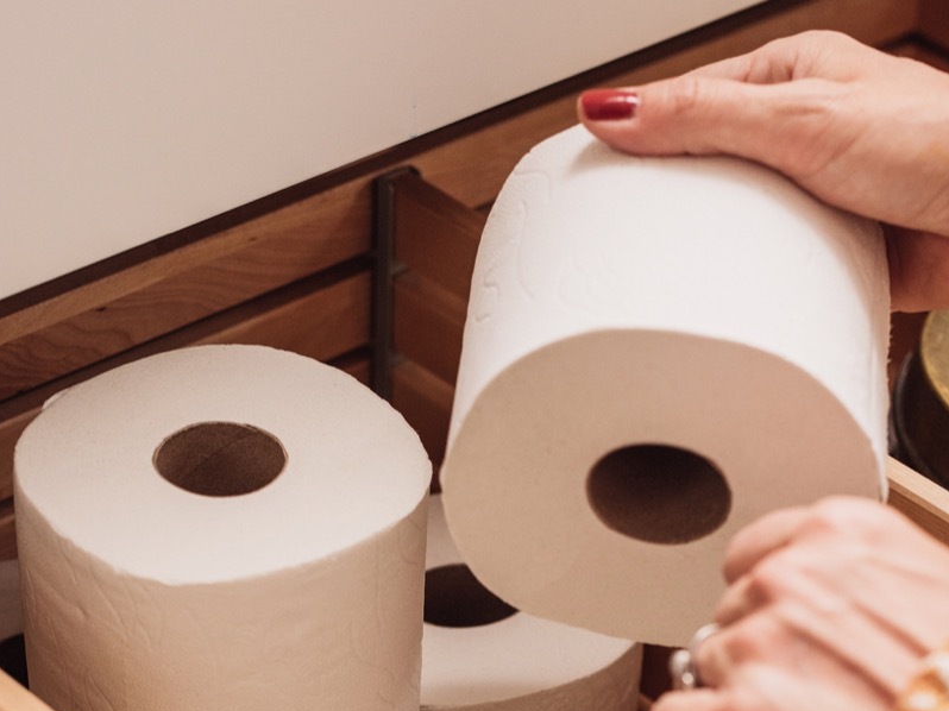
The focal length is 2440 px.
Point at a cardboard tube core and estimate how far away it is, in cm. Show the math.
Position in the image: (658, 494)
Edge pixels: (586, 482), (729, 503)
Span in pixels = √((729 − 586)² + (503 − 482)²) = 145 px
Actual span ≈ 3.8 cm
Distance = focal length × actual span ÷ span in pixels = 2440 × 3.8 ÷ 145 = 63.9 cm
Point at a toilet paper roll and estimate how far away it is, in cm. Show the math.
Position in the image: (655, 379)
Edge pixels: (527, 610), (774, 174)
Span in pixels = √((774 − 527)² + (610 − 174)²) = 501 px
Actual span ≈ 12.4 cm
Distance = focal length × actual span ÷ span in pixels = 2440 × 12.4 ÷ 501 = 60.4 cm
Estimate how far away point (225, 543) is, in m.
0.66
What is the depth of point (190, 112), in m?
0.69
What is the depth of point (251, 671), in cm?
66.9
